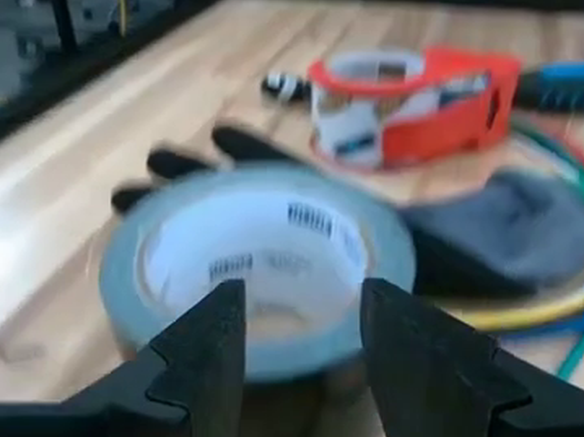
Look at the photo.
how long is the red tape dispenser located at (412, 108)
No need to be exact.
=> 130 millimeters.
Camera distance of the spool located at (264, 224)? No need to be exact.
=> 220 millimeters.
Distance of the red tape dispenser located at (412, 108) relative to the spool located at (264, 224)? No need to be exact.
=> 154 millimeters.
